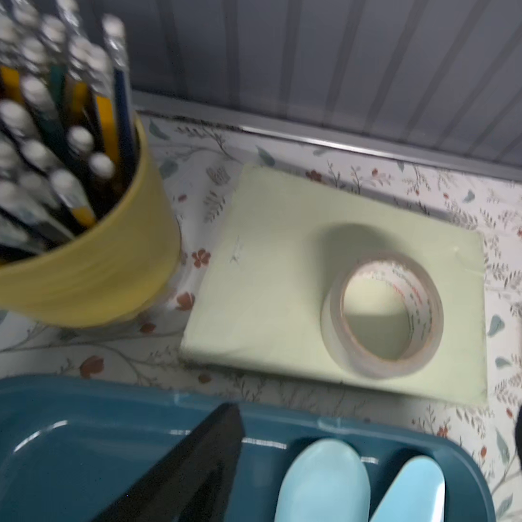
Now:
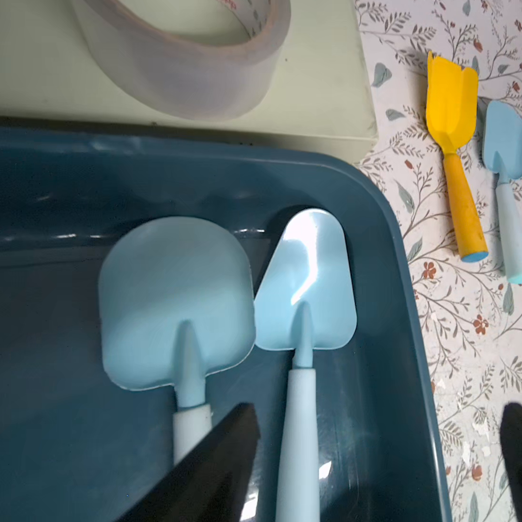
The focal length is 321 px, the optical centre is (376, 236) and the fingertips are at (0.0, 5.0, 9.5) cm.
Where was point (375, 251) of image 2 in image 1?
[468, 514]
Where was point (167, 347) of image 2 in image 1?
out of view
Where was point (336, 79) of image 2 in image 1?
[462, 351]
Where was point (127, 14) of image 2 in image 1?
[353, 342]
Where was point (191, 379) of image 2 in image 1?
out of view
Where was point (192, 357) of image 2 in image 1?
out of view
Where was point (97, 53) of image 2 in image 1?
[326, 339]
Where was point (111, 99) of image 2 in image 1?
[324, 364]
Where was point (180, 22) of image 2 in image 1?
[370, 304]
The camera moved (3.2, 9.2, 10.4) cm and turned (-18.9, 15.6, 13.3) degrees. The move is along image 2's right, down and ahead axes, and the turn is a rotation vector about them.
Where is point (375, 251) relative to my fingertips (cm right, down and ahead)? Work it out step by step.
Same point in image 1: (468, 514)
Lens distortion: small, but non-square pixels can throw off triangulation
Depth ≈ 20.9 cm
Right of the camera = (x − centre x) × depth / focal length = (375 − 376) × 20.9 / 321 = -0.1 cm
Down from the camera = (y − centre y) × depth / focal length = (251 − 236) × 20.9 / 321 = 1.0 cm
Offset = (right, down, depth) − fingertips = (-0.1, 1.0, 20.9) − (0.0, 5.0, 9.5) = (-0.1, -4.0, 11.4) cm
Between the fingers? no
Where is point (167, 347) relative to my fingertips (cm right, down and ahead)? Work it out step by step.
Same point in image 1: out of view, so can't triangulate
Depth ≈ 17.5 cm
Right of the camera ≈ -11.4 cm
Down from the camera ≈ 5.7 cm
Offset = (right, down, depth) − fingertips = (-11.4, 5.7, 17.5) − (0.0, 5.0, 9.5) = (-11.4, 0.7, 8.0) cm
Between the fingers? no
